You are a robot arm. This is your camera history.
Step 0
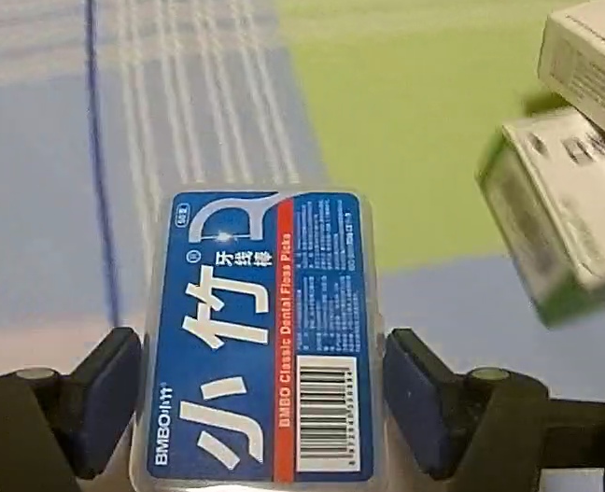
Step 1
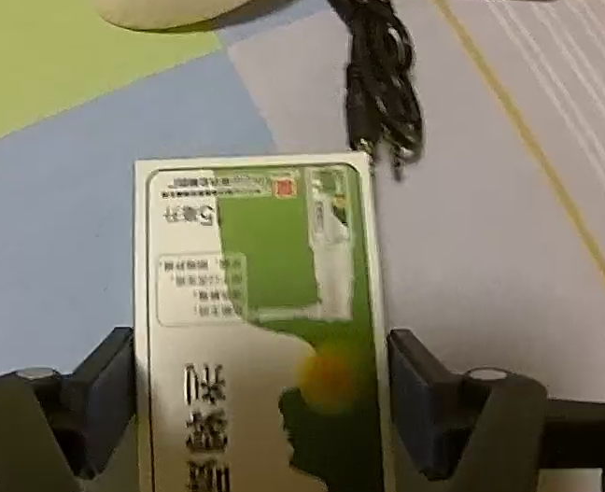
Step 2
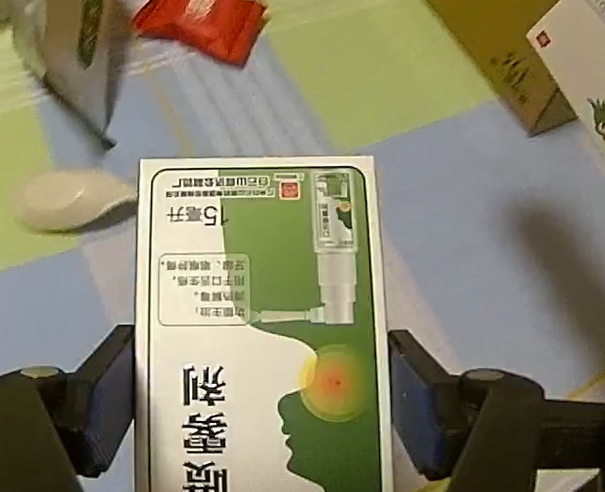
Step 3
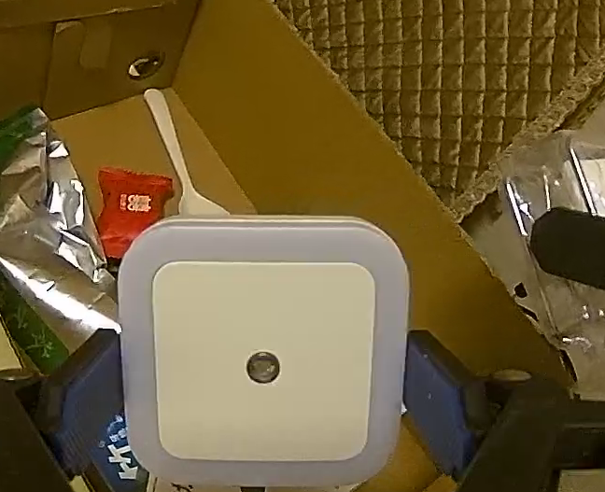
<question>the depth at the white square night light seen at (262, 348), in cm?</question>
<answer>14.7cm</answer>
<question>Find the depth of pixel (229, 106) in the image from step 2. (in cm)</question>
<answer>38.7cm</answer>
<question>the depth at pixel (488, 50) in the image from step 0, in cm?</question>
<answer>25.8cm</answer>
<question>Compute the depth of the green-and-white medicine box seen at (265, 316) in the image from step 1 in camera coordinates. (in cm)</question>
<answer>14.8cm</answer>
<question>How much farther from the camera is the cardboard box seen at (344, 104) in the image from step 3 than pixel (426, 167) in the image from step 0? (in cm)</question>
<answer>13.9cm</answer>
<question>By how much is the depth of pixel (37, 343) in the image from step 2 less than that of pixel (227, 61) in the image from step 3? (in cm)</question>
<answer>13.1cm</answer>
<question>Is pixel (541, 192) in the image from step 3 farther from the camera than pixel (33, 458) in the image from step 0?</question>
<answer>yes</answer>
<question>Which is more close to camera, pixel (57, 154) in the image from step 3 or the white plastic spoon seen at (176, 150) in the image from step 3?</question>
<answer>pixel (57, 154) in the image from step 3</answer>
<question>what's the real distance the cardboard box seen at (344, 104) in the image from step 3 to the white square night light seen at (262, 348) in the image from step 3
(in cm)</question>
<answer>24.6cm</answer>
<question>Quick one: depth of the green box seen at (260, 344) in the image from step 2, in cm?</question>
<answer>14.6cm</answer>
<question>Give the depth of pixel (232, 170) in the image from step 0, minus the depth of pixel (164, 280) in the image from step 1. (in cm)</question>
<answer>7.5cm</answer>
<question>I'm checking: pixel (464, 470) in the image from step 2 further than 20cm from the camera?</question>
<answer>no</answer>
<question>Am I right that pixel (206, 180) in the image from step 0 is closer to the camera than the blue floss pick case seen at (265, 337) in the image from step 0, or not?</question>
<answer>no</answer>
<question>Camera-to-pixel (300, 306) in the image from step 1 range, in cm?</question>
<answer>14.9cm</answer>
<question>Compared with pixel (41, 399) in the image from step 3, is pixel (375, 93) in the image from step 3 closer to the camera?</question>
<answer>no</answer>
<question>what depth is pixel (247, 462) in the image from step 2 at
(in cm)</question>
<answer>14.0cm</answer>
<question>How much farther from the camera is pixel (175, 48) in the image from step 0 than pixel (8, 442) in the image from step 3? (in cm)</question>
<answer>16.3cm</answer>
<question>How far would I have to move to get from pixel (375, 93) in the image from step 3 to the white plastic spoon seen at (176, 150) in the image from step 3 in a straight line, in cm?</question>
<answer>44.4cm</answer>
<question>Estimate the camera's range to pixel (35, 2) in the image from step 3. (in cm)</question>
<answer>35.0cm</answer>
